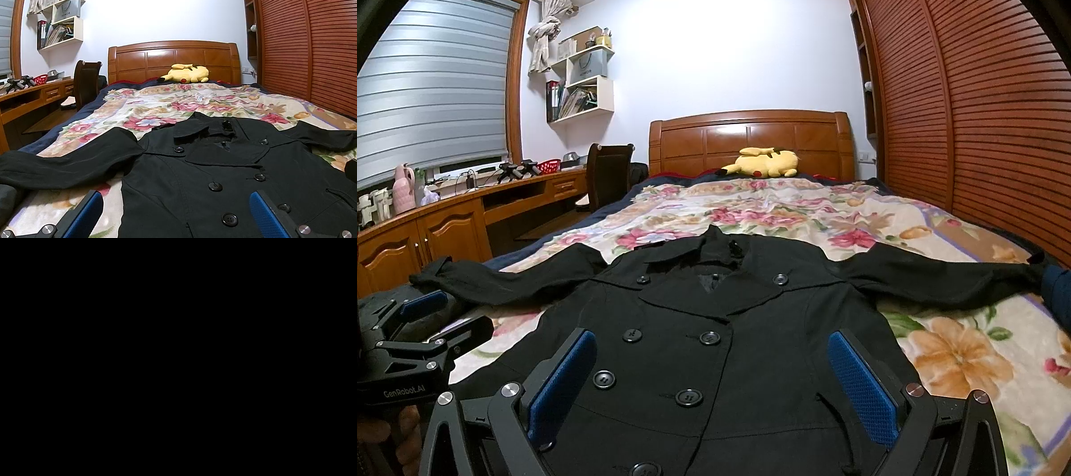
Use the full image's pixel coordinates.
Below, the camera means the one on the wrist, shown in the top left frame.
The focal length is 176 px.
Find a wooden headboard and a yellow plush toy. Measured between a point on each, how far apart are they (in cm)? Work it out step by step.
Wooden headboard: pixel (174, 60), depth ≈ 161.8 cm
Yellow plush toy: pixel (186, 73), depth ≈ 150.1 cm
Gap in the image plane ≈ 21.9 cm
Depth gap = 161.8 − 150.1 = 11.7 cm
Straight-line distance = √(gap in the image plane² + depth gap²) = √(21.9² + 11.7²) = 24.8 cm
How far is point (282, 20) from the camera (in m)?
0.93
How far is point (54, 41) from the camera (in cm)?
129.3
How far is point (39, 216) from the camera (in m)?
0.20
